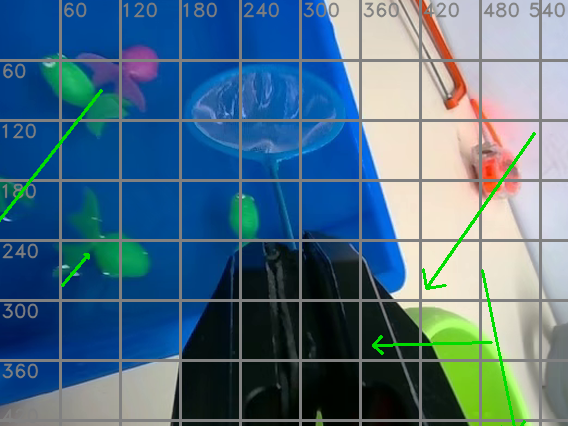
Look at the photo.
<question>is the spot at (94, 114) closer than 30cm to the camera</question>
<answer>yes</answer>
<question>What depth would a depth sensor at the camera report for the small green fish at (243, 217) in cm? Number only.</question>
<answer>21.2</answer>
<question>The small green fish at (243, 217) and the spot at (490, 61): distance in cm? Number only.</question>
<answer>51.0</answer>
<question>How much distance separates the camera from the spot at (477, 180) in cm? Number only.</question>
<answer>52.4</answer>
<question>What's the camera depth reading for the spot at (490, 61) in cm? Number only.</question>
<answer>57.6</answer>
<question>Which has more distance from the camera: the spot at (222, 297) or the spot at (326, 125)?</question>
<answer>spot at (326, 125)</answer>
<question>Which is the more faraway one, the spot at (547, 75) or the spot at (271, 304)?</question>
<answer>spot at (547, 75)</answer>
